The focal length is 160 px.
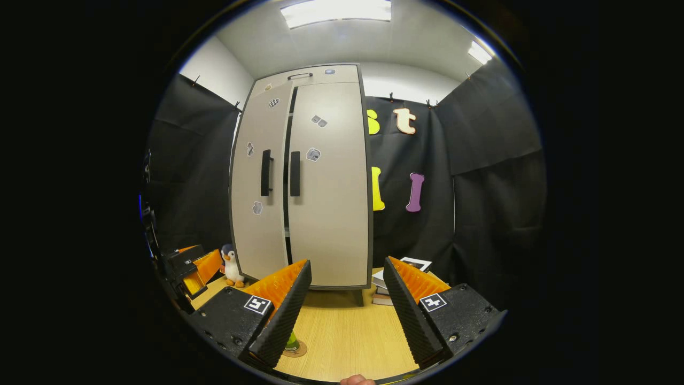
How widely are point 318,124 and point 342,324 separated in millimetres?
663

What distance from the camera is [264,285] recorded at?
0.305 feet

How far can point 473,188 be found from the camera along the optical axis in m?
0.736

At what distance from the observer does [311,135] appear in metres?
0.391

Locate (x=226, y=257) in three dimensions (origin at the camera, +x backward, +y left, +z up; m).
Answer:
(-0.479, 0.462, -0.236)

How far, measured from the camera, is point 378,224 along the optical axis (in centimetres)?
98.8

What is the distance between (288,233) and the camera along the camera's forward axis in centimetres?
40.2

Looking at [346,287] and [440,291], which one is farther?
[346,287]

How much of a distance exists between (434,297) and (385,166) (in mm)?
972

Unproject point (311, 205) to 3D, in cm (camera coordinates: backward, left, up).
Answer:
(-40.0, 7.7, 0.1)

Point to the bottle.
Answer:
(291, 340)

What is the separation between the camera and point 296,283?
104 millimetres

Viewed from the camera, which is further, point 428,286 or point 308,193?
point 308,193

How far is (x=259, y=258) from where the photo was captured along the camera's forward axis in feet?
1.356

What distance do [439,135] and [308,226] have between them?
45.83 inches

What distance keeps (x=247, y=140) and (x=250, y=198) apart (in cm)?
22.2

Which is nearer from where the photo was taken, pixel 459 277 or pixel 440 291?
pixel 440 291

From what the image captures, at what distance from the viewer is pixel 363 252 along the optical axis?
412 mm
